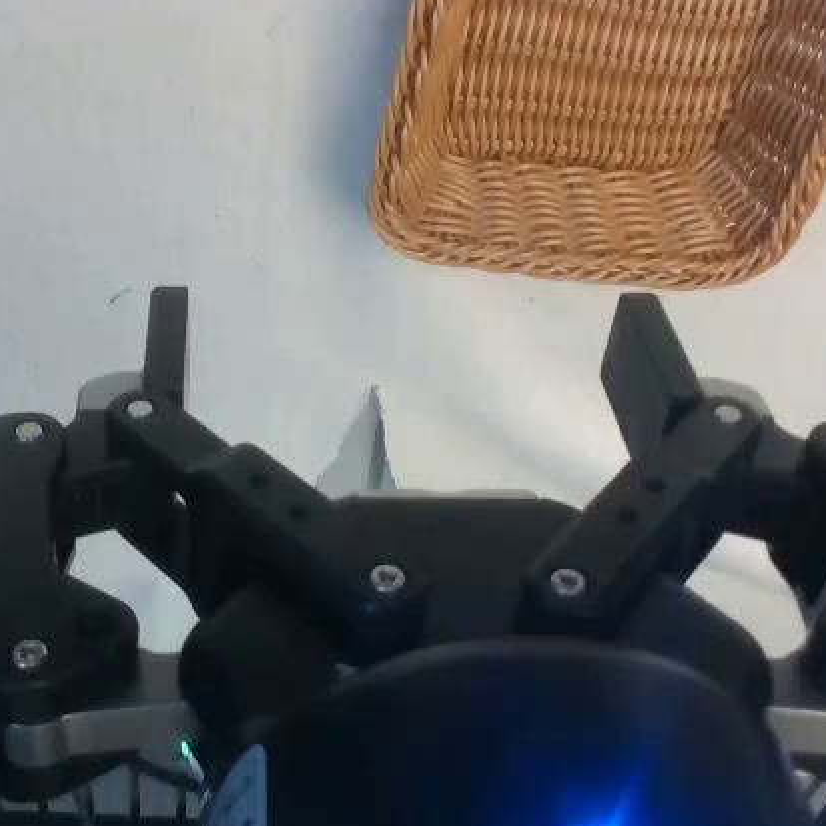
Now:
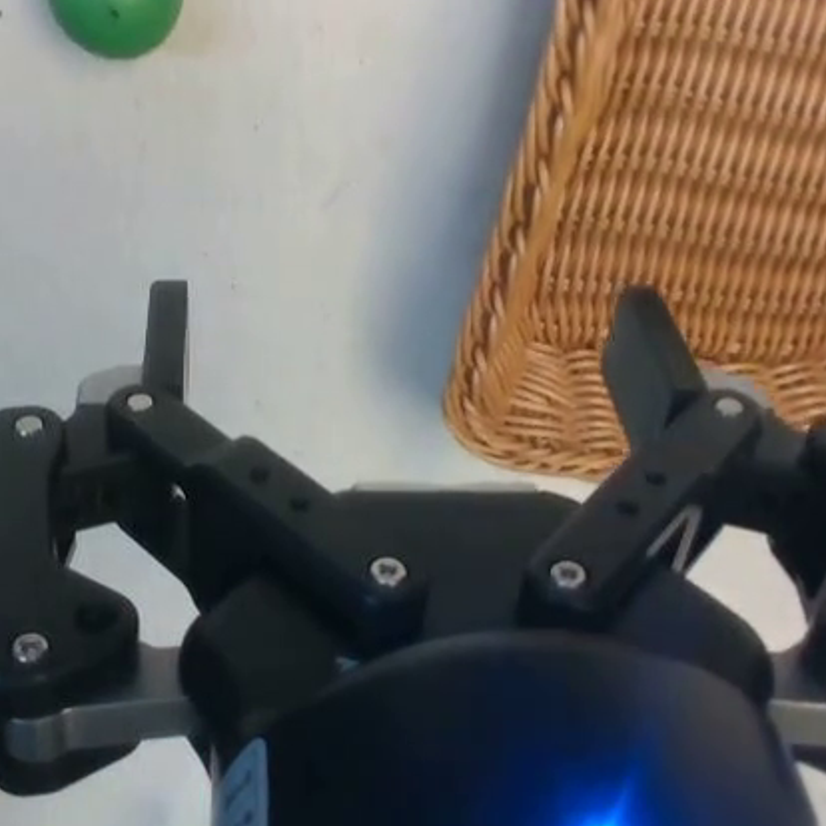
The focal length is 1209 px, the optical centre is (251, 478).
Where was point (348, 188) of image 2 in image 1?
[287, 18]
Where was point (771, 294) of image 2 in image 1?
[646, 108]
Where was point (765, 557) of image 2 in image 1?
hidden
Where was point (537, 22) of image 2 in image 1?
out of view
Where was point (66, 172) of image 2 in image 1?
[46, 7]
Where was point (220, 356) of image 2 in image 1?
[184, 172]
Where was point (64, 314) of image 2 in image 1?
[49, 135]
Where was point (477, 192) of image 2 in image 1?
[397, 20]
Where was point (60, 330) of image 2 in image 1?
[46, 150]
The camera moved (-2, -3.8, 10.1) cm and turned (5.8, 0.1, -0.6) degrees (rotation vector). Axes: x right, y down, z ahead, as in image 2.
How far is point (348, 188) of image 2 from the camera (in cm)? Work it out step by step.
Same point in image 1: (287, 18)
Lens distortion: small
With the camera's turn undone = (287, 18) rotated by (-5.8, -0.1, 0.6) degrees = (288, 154)
Disparity in x = 288 − 348 = -60 px
Pixels from centre = 288 − 251 = 37 px
Depth = (focal length × move right − pixels from centre × move ahead) ÷ disparity = (1209 × (-2) − 37 × 10.1) ÷ (-60) = (-2418 − 373.7) ÷ (-60) = -2791.7 ÷ (-60) = 46.5 cm
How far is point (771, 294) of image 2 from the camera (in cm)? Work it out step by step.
Same point in image 1: (646, 108)
Lens distortion: small
With the camera's turn undone = (646, 108) rotated by (-5.8, -0.1, 0.6) degrees = (637, 242)
Disparity in x = 637 − 771 = -134 px
Pixels from centre = 637 − 251 = 386 px
Depth = (focal length × move right − pixels from centre × move ahead) ÷ disparity = (1209 × (-2) − 386 × 10.1) ÷ (-134) = (-2418 − 3898.6) ÷ (-134) = -6316.6 ÷ (-134) = 47.1 cm
